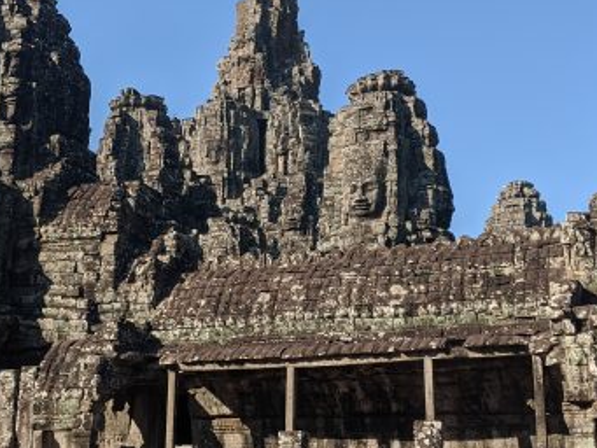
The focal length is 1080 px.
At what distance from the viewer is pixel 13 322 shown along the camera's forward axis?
24.2m

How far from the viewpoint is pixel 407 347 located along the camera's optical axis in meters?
16.9

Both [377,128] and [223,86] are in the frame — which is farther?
[223,86]

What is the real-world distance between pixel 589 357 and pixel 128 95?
45495mm

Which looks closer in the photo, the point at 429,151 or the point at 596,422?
the point at 596,422

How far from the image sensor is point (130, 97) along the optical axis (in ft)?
188

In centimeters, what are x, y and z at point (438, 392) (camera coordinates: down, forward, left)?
(289, 1864, -238)

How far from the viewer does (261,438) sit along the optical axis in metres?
20.0

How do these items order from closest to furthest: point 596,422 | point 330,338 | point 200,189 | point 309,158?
point 596,422, point 330,338, point 200,189, point 309,158

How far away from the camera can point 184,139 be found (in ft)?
202

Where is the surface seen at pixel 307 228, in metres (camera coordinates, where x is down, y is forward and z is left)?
(0.20, 48.66, -0.37)

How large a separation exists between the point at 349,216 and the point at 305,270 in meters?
20.7

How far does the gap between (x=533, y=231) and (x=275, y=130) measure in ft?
139

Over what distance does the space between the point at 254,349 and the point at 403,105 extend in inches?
1110

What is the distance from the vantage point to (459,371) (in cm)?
1833

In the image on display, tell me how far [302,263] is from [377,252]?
1.45 meters

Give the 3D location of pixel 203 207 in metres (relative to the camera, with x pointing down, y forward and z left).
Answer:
(-0.59, 38.34, 3.37)

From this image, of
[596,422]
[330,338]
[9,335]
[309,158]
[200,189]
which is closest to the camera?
[596,422]

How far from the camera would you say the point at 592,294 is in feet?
57.7

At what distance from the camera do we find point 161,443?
67.2 feet

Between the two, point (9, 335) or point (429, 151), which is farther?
point (429, 151)

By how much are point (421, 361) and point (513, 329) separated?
166cm

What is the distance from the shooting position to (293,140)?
59.8 m
